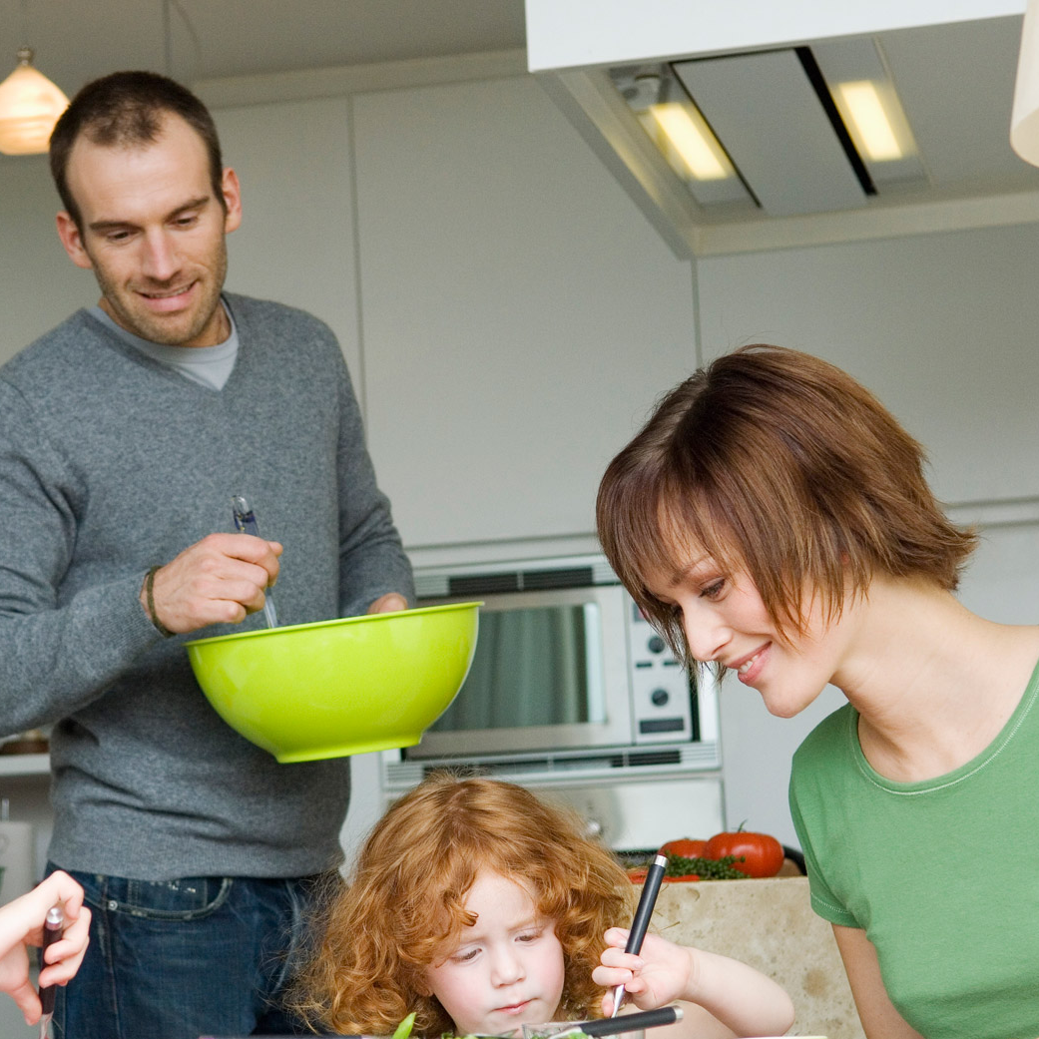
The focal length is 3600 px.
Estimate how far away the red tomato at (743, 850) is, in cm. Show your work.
Edge pixels: (706, 842), (783, 862)
True span ≈ 8.7 cm
Span in the image = √((783 − 706)² + (862 − 842)²) = 80 px
Depth = focal length × true span ÷ span in the image = 3600 × 8.7 ÷ 80 = 391.5 cm
